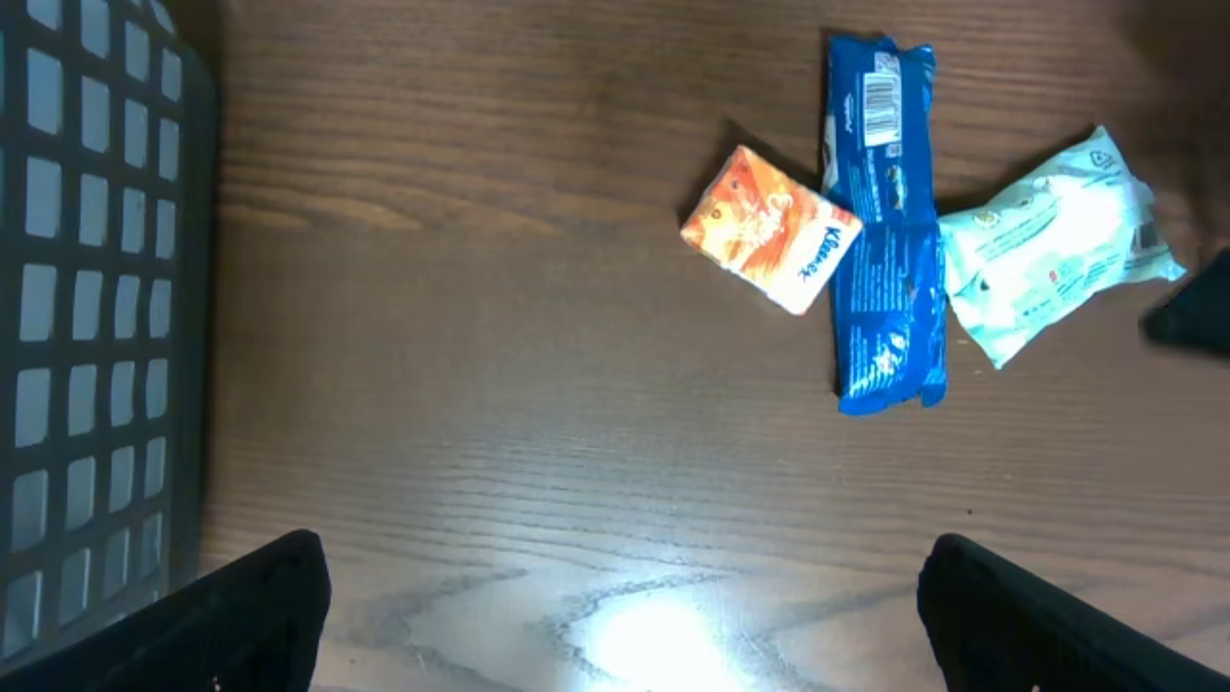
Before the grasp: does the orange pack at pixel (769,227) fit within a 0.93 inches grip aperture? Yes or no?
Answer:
no
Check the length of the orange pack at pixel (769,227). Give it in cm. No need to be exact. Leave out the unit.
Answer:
7
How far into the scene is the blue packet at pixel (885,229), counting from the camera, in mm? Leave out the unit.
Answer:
298
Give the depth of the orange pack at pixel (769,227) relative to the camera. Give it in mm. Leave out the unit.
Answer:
299
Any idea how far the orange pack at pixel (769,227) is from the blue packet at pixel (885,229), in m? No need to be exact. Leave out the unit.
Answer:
0.06
